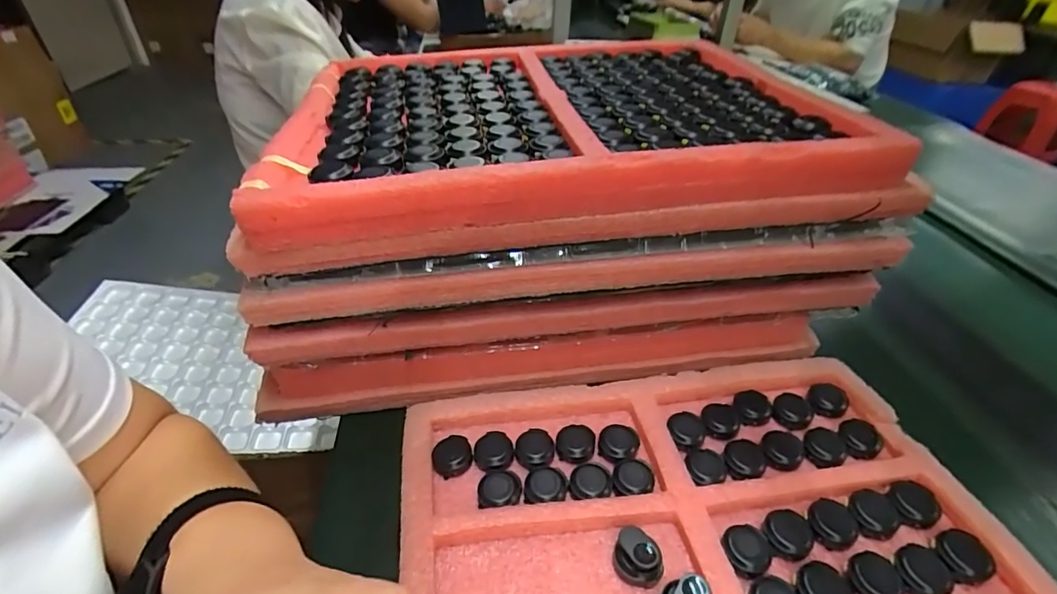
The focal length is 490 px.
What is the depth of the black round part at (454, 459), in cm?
36.8
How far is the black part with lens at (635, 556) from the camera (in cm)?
29.9
